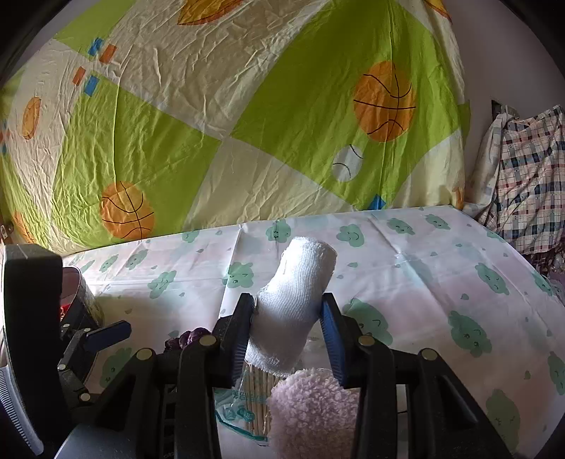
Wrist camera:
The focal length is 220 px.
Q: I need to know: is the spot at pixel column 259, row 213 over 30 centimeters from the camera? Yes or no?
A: Yes.
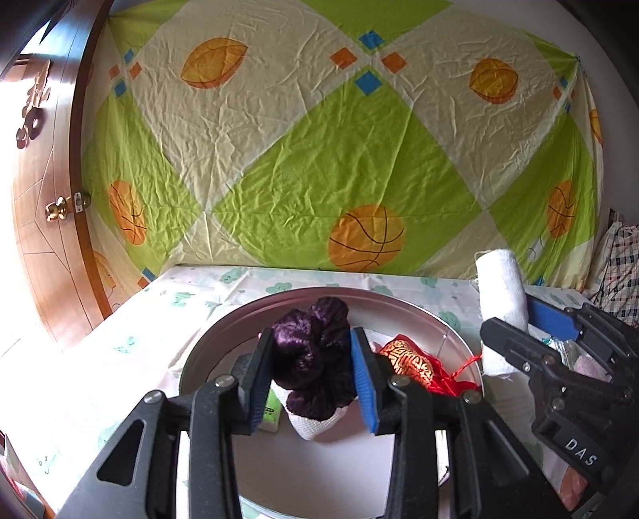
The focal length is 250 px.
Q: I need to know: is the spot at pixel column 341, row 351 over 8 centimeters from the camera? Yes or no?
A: Yes.
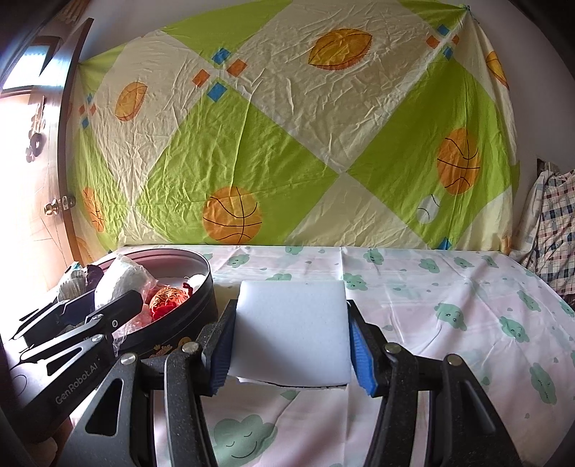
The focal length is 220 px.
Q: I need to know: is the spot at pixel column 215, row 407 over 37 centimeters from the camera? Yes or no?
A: No.
